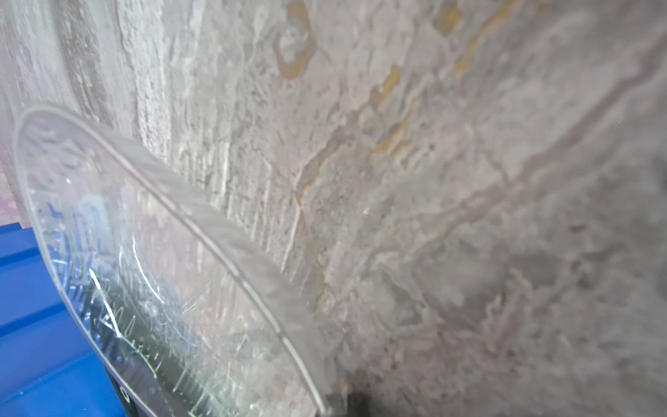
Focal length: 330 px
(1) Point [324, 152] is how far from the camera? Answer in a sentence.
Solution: That's 74 millimeters.
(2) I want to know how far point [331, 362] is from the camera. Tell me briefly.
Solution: Roughly 94 millimeters from the viewpoint.
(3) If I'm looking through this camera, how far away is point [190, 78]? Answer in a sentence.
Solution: It's 100 millimeters away.
